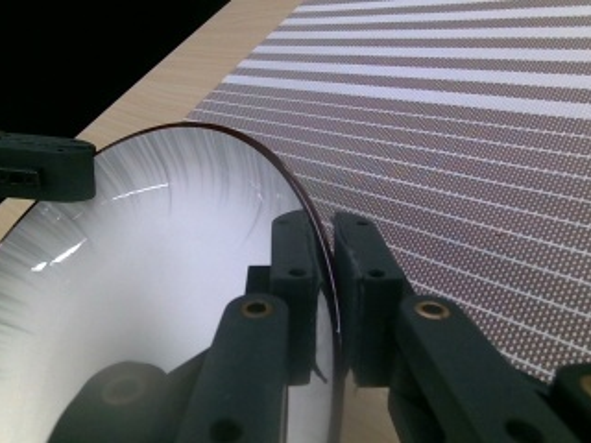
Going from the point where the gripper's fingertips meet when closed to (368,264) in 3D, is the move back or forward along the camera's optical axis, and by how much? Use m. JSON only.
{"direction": "back", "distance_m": 0.032}

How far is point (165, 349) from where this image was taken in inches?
6.61

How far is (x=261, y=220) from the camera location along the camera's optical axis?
0.159m

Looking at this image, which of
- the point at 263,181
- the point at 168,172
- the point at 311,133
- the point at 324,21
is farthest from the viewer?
the point at 324,21

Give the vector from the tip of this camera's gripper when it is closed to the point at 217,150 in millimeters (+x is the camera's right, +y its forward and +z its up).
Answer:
(-38, 51, 35)

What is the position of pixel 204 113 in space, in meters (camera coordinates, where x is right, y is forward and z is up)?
(-0.077, 0.333, 0.090)

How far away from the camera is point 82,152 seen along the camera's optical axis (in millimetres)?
166

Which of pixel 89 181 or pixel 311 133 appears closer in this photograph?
pixel 89 181

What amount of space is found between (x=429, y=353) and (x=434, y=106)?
210mm

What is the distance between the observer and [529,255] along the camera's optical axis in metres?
0.164

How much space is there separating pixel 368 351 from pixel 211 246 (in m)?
0.104

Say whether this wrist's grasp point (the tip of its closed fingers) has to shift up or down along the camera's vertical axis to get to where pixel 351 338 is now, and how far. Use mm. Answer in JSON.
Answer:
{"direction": "down", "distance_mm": 18}

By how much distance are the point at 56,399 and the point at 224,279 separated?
9.1cm

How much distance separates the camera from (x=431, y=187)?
0.666 feet

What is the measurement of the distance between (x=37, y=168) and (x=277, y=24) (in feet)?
0.983

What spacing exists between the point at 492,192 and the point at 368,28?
0.198m

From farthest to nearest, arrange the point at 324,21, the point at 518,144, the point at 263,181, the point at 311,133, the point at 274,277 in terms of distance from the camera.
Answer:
the point at 324,21, the point at 311,133, the point at 518,144, the point at 263,181, the point at 274,277

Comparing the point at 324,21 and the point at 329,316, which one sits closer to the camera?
the point at 329,316

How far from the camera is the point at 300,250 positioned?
3.38 inches

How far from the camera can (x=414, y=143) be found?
0.226 m

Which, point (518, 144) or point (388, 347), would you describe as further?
point (518, 144)

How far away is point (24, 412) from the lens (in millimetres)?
166

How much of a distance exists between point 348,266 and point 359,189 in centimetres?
13.9

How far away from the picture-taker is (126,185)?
18.0cm

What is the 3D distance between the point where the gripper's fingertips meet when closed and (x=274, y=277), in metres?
0.038

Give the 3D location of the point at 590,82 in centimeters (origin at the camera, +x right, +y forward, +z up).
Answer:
(15.1, 20.9, 7.2)

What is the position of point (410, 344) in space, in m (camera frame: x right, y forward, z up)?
(0.019, 0.066, -0.020)
